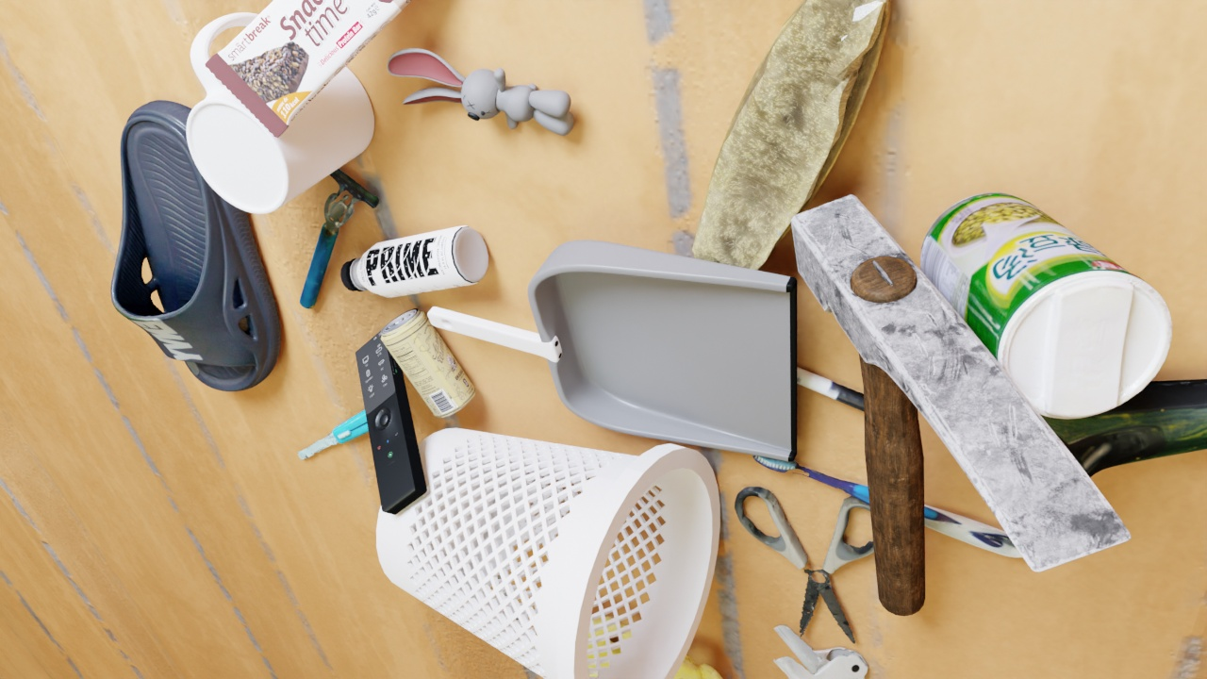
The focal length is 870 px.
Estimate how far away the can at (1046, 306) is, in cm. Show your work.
Opposite edges: (969, 197), (1132, 398)
Physical size across the view ≈ 12.0 cm
Size in pixels = √((1132 - 969)² + (398 - 197)²) = 259 px
Distance = focal length × physical size / size in pixels = 870 × 12.0 / 259 = 40.3 cm
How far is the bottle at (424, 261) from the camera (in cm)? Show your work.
Opposite edges: (341, 279), (488, 250)
Physical size across the view ≈ 10.6 cm
Size in pixels = √((488 - 341)² + (279 - 250)²) = 150 px
Distance = focal length × physical size / size in pixels = 870 × 10.6 / 150 = 61.5 cm
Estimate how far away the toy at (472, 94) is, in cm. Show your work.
Opposite edges: (388, 71), (572, 115)
Physical size across the view ≈ 11.3 cm
Size in pixels = √((572 - 388)² + (115 - 71)²) = 189 px
Distance = focal length × physical size / size in pixels = 870 × 11.3 / 189 = 52.0 cm
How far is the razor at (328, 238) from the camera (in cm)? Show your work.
Opposite edges: (370, 191), (299, 302)
Physical size across the view ≈ 9.9 cm
Size in pixels = √((370 - 299)² + (302 - 191)²) = 132 px
Distance = focal length × physical size / size in pixels = 870 × 9.9 / 132 = 65.2 cm
